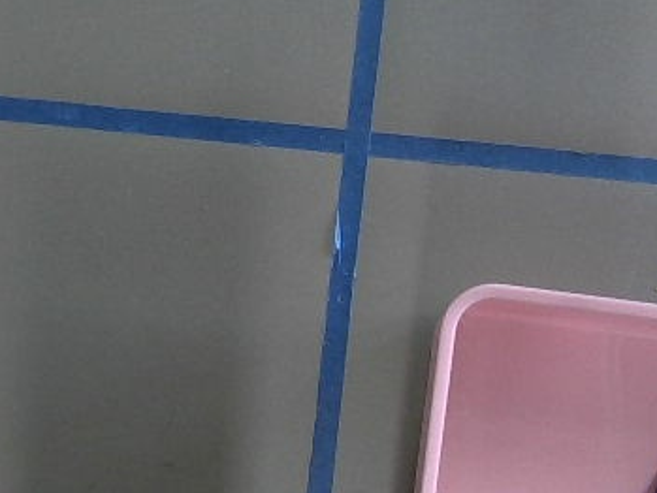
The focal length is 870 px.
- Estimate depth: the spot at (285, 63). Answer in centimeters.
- approximately 36 centimeters
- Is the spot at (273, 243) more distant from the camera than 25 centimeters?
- yes
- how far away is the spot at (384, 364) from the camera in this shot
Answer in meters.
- approximately 0.36 meters
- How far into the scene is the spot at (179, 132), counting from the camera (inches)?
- approximately 14 inches
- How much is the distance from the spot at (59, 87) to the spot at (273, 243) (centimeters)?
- approximately 11 centimeters
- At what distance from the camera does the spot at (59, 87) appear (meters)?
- approximately 0.36 meters
